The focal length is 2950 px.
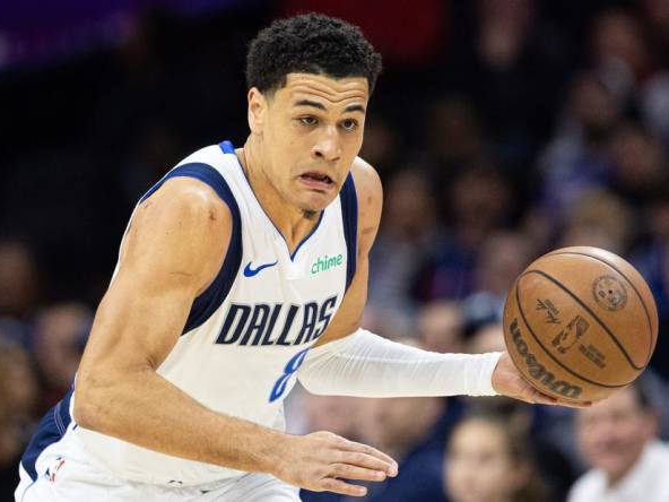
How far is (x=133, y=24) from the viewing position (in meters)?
23.7

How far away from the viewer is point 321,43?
899cm

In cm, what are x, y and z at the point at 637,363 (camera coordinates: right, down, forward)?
(99, 37, 967)

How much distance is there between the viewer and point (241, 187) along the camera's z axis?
9.22 metres

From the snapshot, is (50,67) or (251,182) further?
(50,67)

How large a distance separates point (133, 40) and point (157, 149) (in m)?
1.60

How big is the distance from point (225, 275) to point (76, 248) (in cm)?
1389

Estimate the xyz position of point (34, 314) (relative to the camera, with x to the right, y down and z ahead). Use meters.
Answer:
(-2.21, 0.47, 21.79)

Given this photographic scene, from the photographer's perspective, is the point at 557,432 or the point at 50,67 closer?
the point at 557,432

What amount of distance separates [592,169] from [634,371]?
10.5 meters

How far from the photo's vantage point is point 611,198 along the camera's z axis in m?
18.6

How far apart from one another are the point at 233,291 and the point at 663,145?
37.1 ft

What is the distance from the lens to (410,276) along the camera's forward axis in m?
20.0

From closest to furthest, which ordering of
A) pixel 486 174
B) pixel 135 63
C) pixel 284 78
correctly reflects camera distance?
pixel 284 78 → pixel 486 174 → pixel 135 63

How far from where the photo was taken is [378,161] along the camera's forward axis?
21.4 meters

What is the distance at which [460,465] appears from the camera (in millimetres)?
13593

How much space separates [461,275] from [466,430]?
5.93 m

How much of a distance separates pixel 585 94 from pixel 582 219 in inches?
83.5

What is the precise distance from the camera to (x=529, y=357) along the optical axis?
971 centimetres

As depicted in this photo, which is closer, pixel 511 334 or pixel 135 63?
pixel 511 334

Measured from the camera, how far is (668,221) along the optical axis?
59.7 ft

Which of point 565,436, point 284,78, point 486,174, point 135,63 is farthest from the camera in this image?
point 135,63

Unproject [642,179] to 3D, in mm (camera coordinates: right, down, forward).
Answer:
(2016, -470, 19366)
